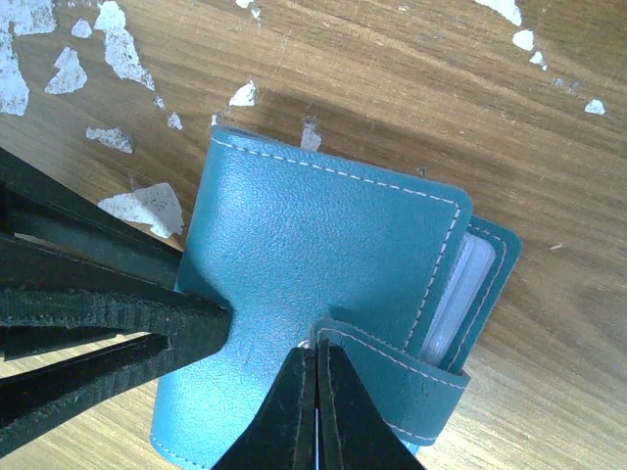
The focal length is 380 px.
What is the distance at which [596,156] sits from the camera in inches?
3.62

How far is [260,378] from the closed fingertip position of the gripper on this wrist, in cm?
2.2

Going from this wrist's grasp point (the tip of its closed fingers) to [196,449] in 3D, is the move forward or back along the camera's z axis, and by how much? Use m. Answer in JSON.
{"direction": "forward", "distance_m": 0.022}

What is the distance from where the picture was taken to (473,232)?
0.314ft

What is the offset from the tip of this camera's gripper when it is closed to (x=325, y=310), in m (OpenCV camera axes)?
(0.002, -0.014, 0.003)

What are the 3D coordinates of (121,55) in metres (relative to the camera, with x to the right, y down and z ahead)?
(-0.062, -0.058, 0.121)

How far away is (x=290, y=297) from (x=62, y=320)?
51 mm

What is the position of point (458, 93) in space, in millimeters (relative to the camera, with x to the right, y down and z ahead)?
(37, -37, 98)

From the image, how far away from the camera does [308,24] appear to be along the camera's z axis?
4.12 inches

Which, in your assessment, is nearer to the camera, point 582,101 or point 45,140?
point 582,101

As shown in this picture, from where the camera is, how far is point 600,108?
0.09 metres

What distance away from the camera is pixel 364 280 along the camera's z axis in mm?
94

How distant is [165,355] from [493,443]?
0.318 ft

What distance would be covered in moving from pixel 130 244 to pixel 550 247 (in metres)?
0.11

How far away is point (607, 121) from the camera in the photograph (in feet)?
0.30

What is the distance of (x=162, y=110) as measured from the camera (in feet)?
0.40

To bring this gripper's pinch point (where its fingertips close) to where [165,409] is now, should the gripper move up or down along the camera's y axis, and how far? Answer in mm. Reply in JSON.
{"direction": "down", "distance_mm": 21}

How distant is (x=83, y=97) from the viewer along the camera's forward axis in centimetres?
12.8

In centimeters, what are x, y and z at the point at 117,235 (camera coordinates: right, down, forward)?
(-5.4, 0.0, 10.4)

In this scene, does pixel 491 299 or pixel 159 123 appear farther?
pixel 159 123

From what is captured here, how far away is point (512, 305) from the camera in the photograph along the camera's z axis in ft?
0.34

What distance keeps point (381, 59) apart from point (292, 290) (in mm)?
65

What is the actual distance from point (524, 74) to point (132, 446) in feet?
0.60

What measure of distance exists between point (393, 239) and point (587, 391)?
0.228ft

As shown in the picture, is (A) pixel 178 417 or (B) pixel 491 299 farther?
(A) pixel 178 417
